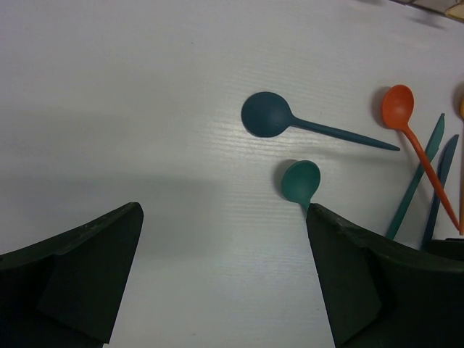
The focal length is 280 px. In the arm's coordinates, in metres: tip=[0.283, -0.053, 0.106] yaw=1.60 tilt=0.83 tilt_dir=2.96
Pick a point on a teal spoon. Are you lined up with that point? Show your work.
Teal spoon: at (300, 183)
Going straight down, the gripper lands at: (201, 186)
Gap right in the image ≈ 0.094 m
Gap up in the image ≈ 0.001 m
Image right, in the arm's axes = (cos(yaw), sin(yaw)) = (cos(1.60), sin(1.60)) = (-0.029, 1.000)
Image up, in the arm's axes = (-sin(yaw), cos(yaw)) = (-1.000, -0.029)
Move = gap right * image right + gap up * image up = 0.094 * (-0.029, 1.000) + 0.001 * (-1.000, -0.029) = (-0.004, 0.094) m
Target = tip + move = (0.283, -0.053) + (-0.004, 0.094) = (0.279, 0.041) m
Length of the move = sqrt((-0.004)^2 + 0.094^2) = 0.094 m
Lined up (within 0.02 m)? 0.094 >= 0.02, so no
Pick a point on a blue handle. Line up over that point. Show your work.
Blue handle: at (332, 132)
Going straight down, the gripper lands at: (201, 186)
Gap right in the image ≈ 0.131 m
Gap up in the image ≈ 0.051 m
Image right, in the arm's axes = (cos(yaw), sin(yaw)) = (cos(1.60), sin(1.60)) = (-0.029, 1.000)
Image up, in the arm's axes = (-sin(yaw), cos(yaw)) = (-1.000, -0.029)
Move = gap right * image right + gap up * image up = 0.131 * (-0.029, 1.000) + 0.051 * (-1.000, -0.029) = (-0.055, 0.130) m
Target = tip + move = (0.283, -0.053) + (-0.055, 0.130) = (0.228, 0.077) m
Length of the move = sqrt((-0.055)^2 + 0.130^2) = 0.141 m
Lined up to begin with (within 0.02 m)? 0.141 >= 0.02, so no
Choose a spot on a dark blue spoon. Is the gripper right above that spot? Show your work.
Dark blue spoon: at (266, 112)
Going straight down, the gripper lands at: (201, 186)
Gap right in the image ≈ 0.060 m
Gap up in the image ≈ 0.067 m
Image right, in the arm's axes = (cos(yaw), sin(yaw)) = (cos(1.60), sin(1.60)) = (-0.029, 1.000)
Image up, in the arm's axes = (-sin(yaw), cos(yaw)) = (-1.000, -0.029)
Move = gap right * image right + gap up * image up = 0.060 * (-0.029, 1.000) + 0.067 * (-1.000, -0.029) = (-0.069, 0.058) m
Target = tip + move = (0.283, -0.053) + (-0.069, 0.058) = (0.214, 0.005) m
Length of the move = sqrt((-0.069)^2 + 0.058^2) = 0.090 m
Lined up (within 0.02 m)? 0.090 >= 0.02, so no
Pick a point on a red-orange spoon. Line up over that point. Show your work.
Red-orange spoon: at (399, 99)
Going straight down, the gripper lands at: (201, 186)
Gap right in the image ≈ 0.199 m
Gap up in the image ≈ 0.083 m
Image right, in the arm's axes = (cos(yaw), sin(yaw)) = (cos(1.60), sin(1.60)) = (-0.029, 1.000)
Image up, in the arm's axes = (-sin(yaw), cos(yaw)) = (-1.000, -0.029)
Move = gap right * image right + gap up * image up = 0.199 * (-0.029, 1.000) + 0.083 * (-1.000, -0.029) = (-0.089, 0.197) m
Target = tip + move = (0.283, -0.053) + (-0.089, 0.197) = (0.194, 0.144) m
Length of the move = sqrt((-0.089)^2 + 0.197^2) = 0.216 m
Lined up to begin with (within 0.02 m)? 0.216 >= 0.02, so no
